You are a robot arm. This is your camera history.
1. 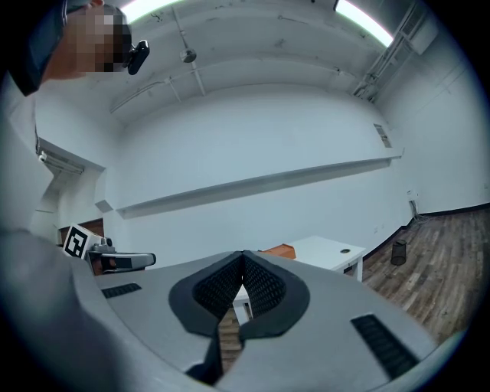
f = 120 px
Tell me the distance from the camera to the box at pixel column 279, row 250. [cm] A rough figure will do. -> Roughly 74 cm.
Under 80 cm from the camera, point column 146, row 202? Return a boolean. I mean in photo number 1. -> False
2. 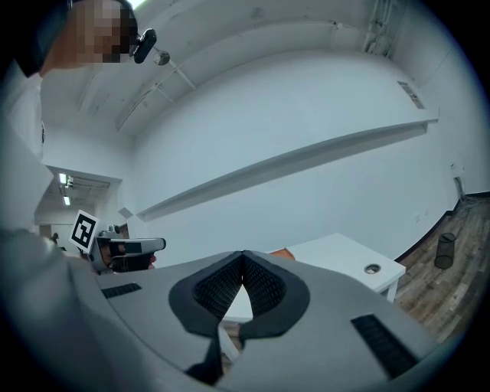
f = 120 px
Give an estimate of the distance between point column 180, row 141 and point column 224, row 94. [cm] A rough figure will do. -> Roughly 80 cm.
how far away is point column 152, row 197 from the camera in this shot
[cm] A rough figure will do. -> Roughly 139 cm.
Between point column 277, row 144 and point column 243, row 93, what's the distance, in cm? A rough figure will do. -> Roughly 81 cm.
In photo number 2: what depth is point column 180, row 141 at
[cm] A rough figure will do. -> Roughly 130 cm.
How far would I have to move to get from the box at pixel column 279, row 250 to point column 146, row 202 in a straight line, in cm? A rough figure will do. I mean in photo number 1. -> Roughly 164 cm.
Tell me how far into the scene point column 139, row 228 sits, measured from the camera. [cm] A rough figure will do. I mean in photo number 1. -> Roughly 131 cm.
